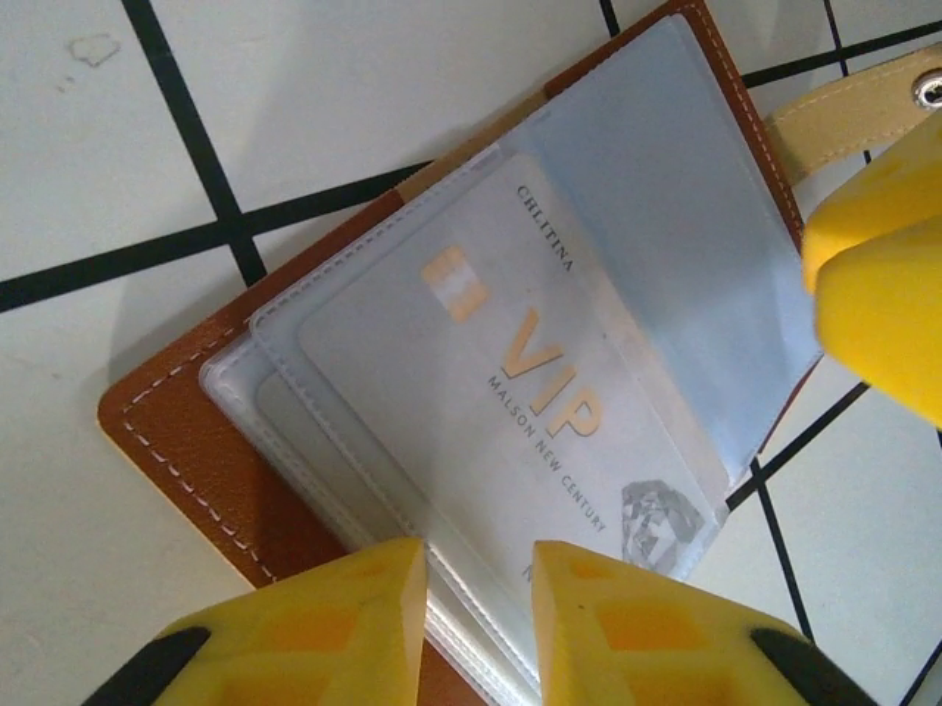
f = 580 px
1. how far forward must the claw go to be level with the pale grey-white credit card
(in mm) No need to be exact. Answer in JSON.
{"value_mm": 23}
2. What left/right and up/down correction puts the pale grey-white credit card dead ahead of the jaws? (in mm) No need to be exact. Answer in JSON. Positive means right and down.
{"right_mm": 4, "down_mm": -24}
